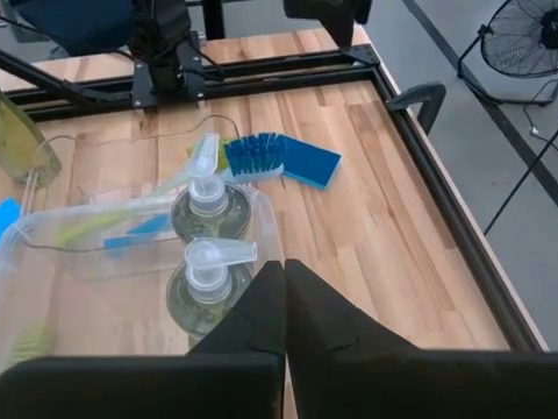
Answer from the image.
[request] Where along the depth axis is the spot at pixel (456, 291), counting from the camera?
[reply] Depth: 47.1cm.
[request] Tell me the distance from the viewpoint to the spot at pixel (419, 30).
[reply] Around 234.8cm.
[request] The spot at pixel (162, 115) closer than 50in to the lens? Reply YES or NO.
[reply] YES
